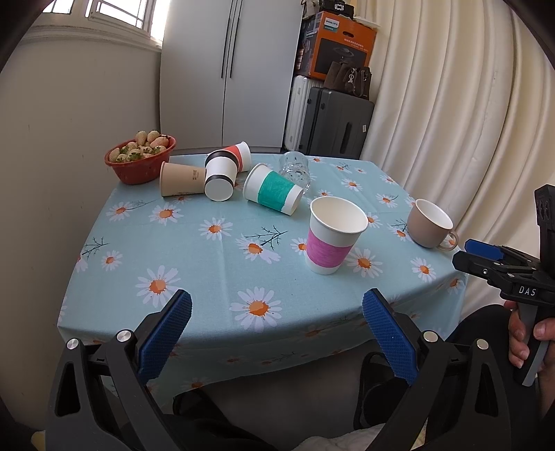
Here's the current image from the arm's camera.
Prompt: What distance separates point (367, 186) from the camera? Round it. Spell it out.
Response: Fifty-five centimetres

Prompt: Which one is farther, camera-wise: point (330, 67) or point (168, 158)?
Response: Point (330, 67)

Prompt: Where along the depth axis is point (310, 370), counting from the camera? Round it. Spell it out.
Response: Fifty-five centimetres

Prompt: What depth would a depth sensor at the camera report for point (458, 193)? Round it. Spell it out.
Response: Sixty-nine centimetres

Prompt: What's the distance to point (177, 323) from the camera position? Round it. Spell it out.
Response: Nine centimetres

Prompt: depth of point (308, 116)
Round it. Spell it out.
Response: One hundred thirty-one centimetres

